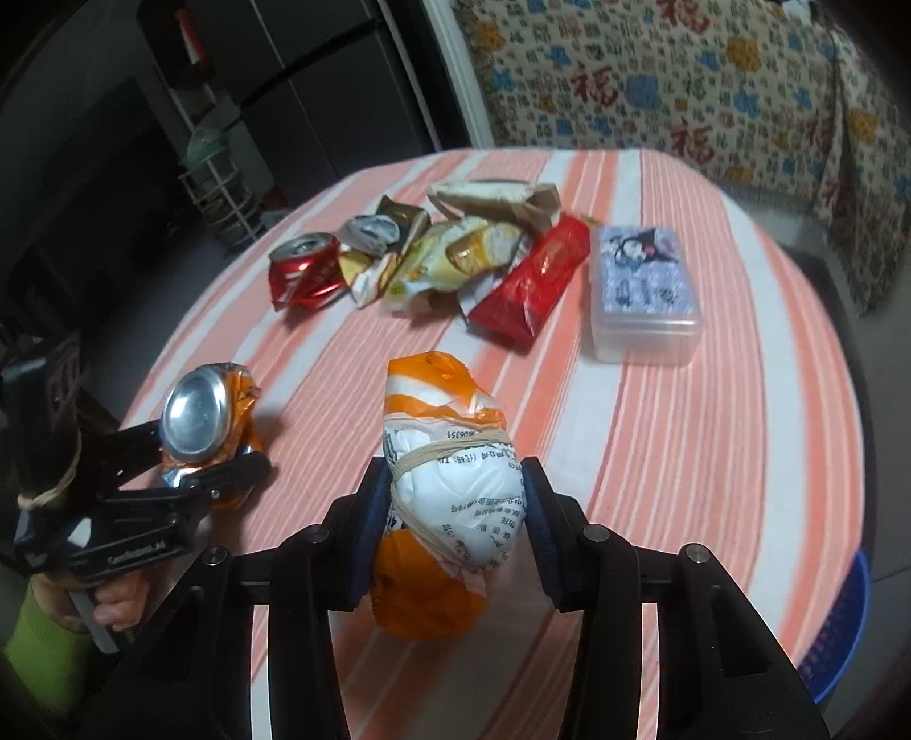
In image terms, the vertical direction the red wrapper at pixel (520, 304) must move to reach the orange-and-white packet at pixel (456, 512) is down.
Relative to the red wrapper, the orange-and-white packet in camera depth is closer.
